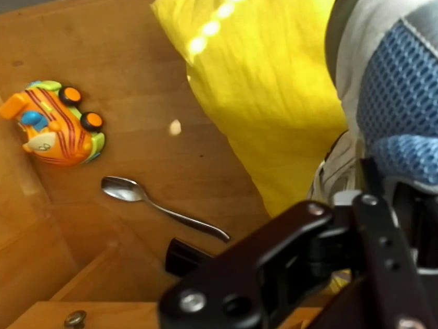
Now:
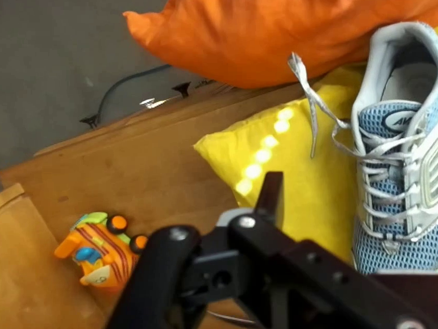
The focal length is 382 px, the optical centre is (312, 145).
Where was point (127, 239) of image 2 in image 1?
[78, 114]
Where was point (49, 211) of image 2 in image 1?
[0, 76]
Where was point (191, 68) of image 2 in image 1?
out of view
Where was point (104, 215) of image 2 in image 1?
[57, 84]
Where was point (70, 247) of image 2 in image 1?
[16, 108]
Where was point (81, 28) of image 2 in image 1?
out of view
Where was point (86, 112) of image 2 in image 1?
hidden
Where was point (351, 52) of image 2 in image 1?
out of view
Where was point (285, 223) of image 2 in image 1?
[235, 86]
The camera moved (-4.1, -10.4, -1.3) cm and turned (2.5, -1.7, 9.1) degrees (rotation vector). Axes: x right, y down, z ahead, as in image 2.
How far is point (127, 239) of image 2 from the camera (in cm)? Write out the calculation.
Same point in image 1: (78, 114)
Lens distortion: small
With the camera's turn undone = (78, 114) rotated by (-2.5, 1.7, -9.1) degrees = (93, 167)
Disparity in y = 167 - 239 = -72 px
Pixels from centre = 167 - 145 = 22 px
Depth = (focal length × move down - pixels from centre × move ahead) / disparity = (382 × (-10.4) - 22 × (-1.3)) / (-72) = (-3972.8 - (-28.6)) / (-72) = -3944.2 / (-72) = 54.8 cm
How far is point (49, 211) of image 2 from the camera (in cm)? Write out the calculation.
Same point in image 1: (0, 76)
Lens distortion: small
With the camera's turn undone = (0, 76) rotated by (-2.5, 1.7, -9.1) degrees = (14, 142)
Disparity in y = 142 - 211 = -69 px
Pixels from centre = 142 - 145 = -3 px
Depth = (focal length × move down - pixels from centre × move ahead) / disparity = (382 × (-10.4) - (-3) × (-1.3)) / (-69) = (-3972.8 - 3.9) / (-69) = -3976.7 / (-69) = 57.6 cm
